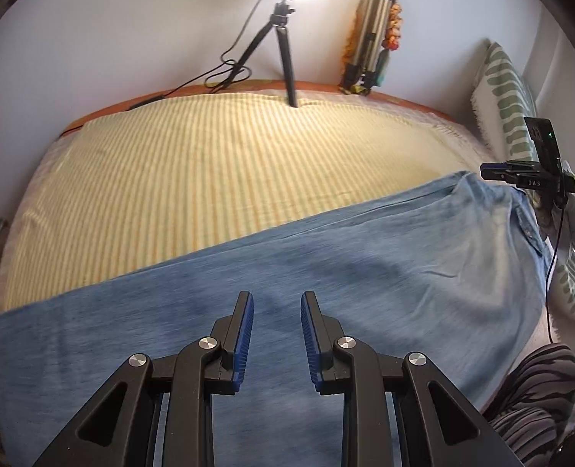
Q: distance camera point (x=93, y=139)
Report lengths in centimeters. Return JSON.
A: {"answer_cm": 26.8}
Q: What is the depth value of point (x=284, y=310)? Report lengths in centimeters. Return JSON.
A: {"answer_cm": 16.7}
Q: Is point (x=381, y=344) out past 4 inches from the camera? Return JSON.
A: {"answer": true}
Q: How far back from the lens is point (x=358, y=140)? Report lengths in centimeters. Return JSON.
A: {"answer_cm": 32.9}
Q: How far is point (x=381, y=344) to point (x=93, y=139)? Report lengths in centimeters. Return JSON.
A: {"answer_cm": 47.5}
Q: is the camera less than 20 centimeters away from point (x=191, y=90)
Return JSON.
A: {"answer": false}
